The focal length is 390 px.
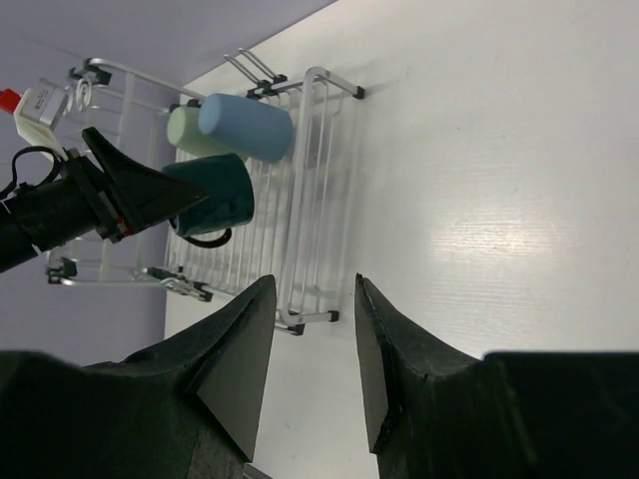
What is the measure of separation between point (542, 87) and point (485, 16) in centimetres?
10.8

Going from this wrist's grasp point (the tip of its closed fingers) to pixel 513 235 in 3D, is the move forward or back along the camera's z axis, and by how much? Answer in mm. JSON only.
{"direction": "forward", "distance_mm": 225}

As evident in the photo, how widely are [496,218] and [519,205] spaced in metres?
0.02

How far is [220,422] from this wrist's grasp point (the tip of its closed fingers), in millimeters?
76

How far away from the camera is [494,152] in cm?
39.3

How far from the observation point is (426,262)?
17.06 inches

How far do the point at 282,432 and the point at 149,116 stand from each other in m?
0.69

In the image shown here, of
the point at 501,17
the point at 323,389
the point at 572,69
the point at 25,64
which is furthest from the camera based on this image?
the point at 25,64

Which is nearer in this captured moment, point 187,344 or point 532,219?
point 187,344

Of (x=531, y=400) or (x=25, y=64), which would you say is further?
(x=25, y=64)

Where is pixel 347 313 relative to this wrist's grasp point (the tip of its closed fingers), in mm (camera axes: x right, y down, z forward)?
(32, 79, 353)

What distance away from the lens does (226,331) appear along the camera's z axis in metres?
0.09

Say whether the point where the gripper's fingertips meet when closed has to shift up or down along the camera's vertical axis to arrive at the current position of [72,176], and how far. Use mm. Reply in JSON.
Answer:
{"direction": "up", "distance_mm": 74}

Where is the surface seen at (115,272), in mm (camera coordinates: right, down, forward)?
(-368, 61, 675)

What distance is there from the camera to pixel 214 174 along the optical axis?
0.43 metres

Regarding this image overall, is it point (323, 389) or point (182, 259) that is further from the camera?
point (182, 259)

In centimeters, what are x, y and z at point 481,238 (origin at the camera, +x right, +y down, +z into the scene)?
(15.6, 0.0, 39.5)

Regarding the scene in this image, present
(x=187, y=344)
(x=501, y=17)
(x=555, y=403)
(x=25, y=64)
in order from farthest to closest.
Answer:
1. (x=25, y=64)
2. (x=501, y=17)
3. (x=187, y=344)
4. (x=555, y=403)

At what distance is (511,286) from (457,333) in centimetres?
7.4

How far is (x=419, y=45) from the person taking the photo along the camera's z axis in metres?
0.46

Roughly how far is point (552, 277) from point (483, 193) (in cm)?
10.4

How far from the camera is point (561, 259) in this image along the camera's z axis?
34.5 centimetres

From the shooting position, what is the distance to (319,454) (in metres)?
0.52

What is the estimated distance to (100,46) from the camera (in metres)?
0.72

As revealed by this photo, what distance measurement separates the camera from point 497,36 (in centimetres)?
40.0

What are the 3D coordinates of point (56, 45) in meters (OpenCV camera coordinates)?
(-0.504, -0.357, 0.720)

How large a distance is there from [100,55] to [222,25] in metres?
0.29
